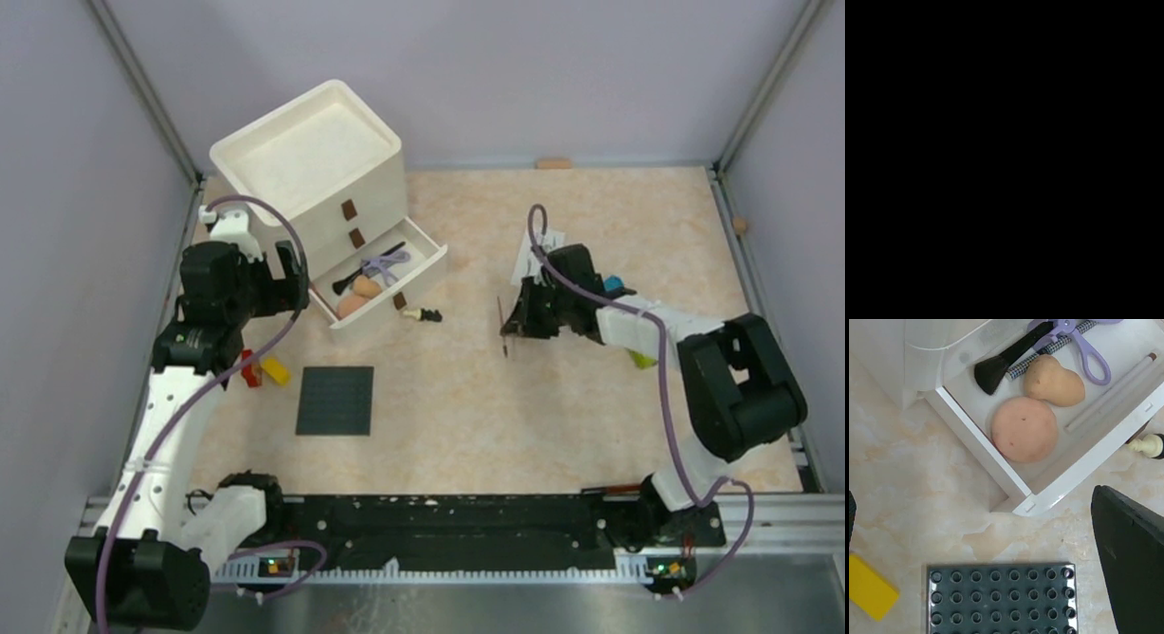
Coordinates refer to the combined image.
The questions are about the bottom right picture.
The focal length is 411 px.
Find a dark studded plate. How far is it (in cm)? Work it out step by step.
Location: (1003, 619)
Endpoints: (926, 615), (1077, 615)
Apparent size = 1077 - 926 = 151 px
Physical size ≈ 12.8 cm
Distance = focal length · physical size / apparent size = 411 · 12.8 / 151 = 34.8 cm
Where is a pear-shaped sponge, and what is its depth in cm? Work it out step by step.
Location: (1053, 382)
Endpoints: (1049, 402), (1061, 364)
Apparent size = √((1061 - 1049)² + (402 - 364)²) = 40 px
Physical size ≈ 3.3 cm
Distance = focal length · physical size / apparent size = 411 · 3.3 / 40 = 33.9 cm
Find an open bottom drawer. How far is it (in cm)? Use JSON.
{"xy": [1066, 476], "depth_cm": 29.4}
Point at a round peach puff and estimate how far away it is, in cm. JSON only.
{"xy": [1024, 429], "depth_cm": 34.9}
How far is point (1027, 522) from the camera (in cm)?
36.1
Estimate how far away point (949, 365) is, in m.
0.27
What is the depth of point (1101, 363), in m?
0.38
